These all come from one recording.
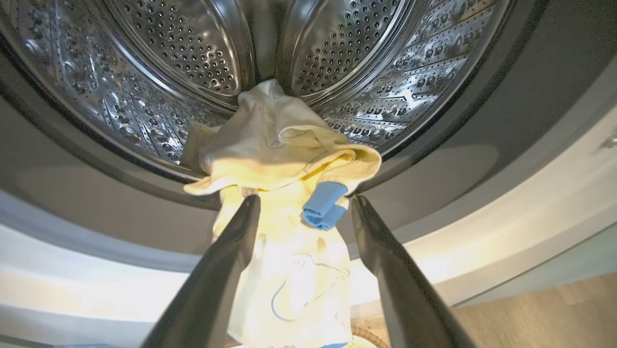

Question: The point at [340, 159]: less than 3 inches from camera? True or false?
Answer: False

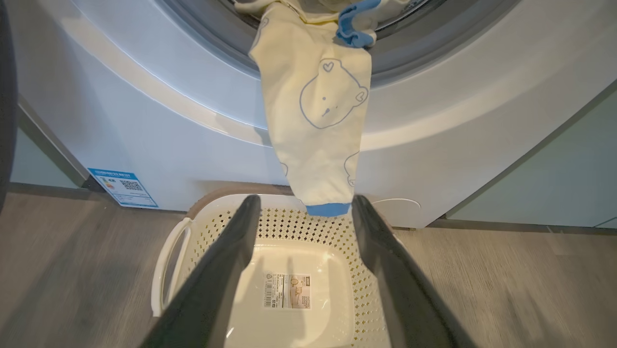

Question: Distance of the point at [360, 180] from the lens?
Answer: ~13.4 inches

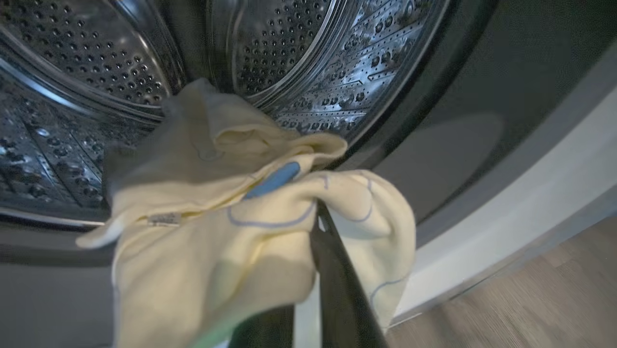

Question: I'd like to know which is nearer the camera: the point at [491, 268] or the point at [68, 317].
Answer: The point at [68, 317]

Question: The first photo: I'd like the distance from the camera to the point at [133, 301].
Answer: ~8.1 inches

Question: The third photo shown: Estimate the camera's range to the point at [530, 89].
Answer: ~3.6 inches

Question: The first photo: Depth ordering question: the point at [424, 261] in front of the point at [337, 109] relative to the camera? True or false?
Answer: True

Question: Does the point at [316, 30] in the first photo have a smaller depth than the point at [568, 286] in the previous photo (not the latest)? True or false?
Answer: True

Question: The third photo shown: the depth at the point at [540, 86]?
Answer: ~3.5 inches

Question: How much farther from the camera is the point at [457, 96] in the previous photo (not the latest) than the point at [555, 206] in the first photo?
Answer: 3.0 inches

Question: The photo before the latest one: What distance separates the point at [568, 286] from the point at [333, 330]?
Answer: ~22.8 inches

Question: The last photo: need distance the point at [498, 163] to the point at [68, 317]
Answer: ~8.6 inches

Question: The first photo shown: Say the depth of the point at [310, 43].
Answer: ~16.1 inches

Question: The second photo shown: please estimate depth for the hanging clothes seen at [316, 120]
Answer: ~9.2 inches

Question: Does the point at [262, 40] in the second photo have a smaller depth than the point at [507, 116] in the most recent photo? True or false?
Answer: False

